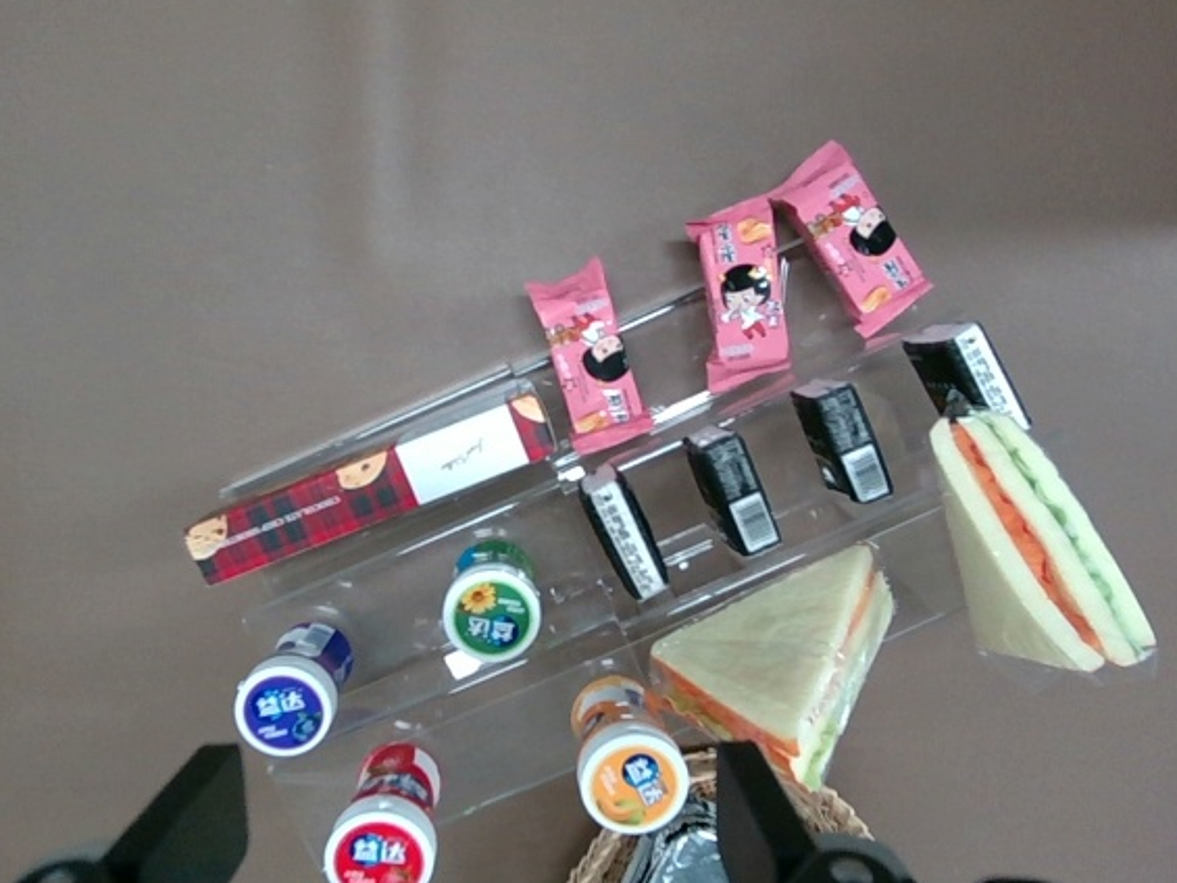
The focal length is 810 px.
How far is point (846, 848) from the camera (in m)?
0.104
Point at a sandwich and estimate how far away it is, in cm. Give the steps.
Pixel: (1050, 598)
Edge pixels: (956, 417), (1081, 668)
Span in the image = √((1081 - 956)² + (668 - 417)²) = 280 px
True span ≈ 14.5 cm
Depth = focal length × true span / span in the image = 810 × 14.5 / 280 = 41.9 cm
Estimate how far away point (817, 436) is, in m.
0.486
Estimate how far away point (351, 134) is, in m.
0.571
